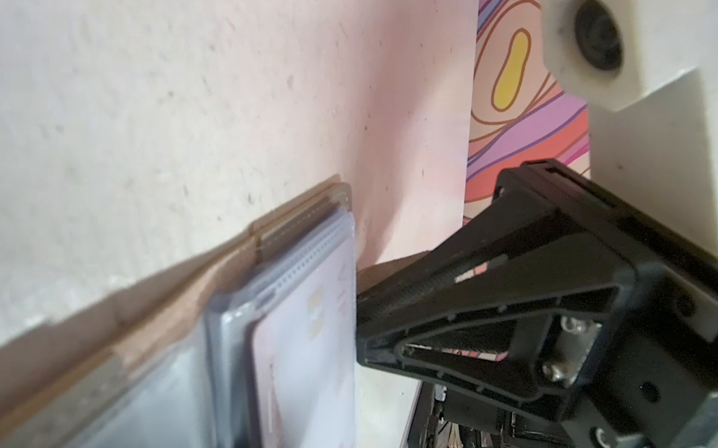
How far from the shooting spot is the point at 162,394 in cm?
6.6

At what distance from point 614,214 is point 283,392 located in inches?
4.82

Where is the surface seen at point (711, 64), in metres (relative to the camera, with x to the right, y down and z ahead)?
(0.078, -0.033, 0.107)

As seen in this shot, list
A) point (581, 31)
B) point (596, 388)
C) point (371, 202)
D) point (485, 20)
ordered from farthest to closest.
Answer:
point (485, 20) → point (371, 202) → point (596, 388) → point (581, 31)

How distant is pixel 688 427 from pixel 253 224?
5.25 inches

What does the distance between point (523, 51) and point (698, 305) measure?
0.522 m

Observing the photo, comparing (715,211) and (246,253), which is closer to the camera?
(246,253)

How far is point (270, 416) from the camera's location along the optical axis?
8.6 cm

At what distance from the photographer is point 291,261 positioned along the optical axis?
95 millimetres

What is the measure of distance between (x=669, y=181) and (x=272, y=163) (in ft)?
0.386

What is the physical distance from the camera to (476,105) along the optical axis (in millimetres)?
620

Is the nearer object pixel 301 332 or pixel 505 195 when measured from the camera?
pixel 301 332

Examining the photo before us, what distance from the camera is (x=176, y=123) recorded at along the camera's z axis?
0.063 metres

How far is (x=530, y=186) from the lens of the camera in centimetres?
16.4

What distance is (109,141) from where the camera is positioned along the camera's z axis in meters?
0.052

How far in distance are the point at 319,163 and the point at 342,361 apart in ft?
0.193

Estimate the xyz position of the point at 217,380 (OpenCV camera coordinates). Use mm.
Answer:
(-29, 30, 78)

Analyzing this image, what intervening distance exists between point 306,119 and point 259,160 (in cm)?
2.6

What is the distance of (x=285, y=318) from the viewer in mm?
90

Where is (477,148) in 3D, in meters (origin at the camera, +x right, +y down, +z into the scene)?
(0.168, -0.102, 0.639)

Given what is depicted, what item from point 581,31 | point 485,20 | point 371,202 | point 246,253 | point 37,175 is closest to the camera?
point 37,175

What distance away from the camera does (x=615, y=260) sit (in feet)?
0.420
